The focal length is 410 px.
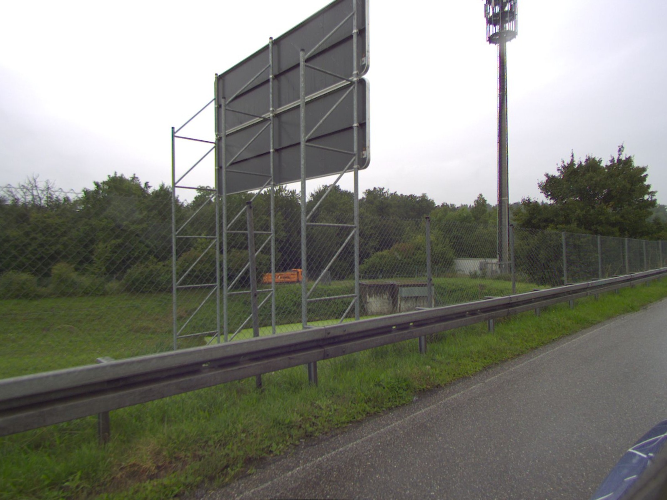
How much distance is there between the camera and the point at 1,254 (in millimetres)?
46140

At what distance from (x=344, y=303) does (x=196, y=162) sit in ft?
129

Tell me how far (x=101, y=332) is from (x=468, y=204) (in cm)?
6650

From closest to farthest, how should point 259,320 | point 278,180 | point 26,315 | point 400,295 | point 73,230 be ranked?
point 278,180, point 26,315, point 259,320, point 400,295, point 73,230

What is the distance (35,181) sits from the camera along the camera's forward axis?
56.5m

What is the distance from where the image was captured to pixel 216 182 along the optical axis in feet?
29.3

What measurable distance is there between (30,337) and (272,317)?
67.5ft

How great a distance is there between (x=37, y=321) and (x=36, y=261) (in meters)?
22.3

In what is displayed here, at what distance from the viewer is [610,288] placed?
413 inches

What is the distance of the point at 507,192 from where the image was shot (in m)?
66.6

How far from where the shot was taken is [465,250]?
6896 cm

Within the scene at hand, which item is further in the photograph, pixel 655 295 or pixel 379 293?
pixel 379 293

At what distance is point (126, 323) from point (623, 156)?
122ft

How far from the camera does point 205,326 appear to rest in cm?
3735

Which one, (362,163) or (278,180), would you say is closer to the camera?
(362,163)

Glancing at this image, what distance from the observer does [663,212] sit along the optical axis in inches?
922

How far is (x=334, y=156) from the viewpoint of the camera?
21.1ft

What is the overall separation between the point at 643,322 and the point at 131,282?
128ft

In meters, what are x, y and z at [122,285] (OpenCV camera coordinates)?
(-20.25, 3.28, 38.54)

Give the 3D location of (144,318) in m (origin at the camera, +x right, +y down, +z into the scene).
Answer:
(-16.80, 5.85, 35.71)

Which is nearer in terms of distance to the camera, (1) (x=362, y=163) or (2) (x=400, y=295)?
(1) (x=362, y=163)

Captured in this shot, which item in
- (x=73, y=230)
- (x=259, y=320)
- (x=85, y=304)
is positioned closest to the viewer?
(x=85, y=304)

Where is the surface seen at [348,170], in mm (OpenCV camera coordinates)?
(218, -1133, 6150)
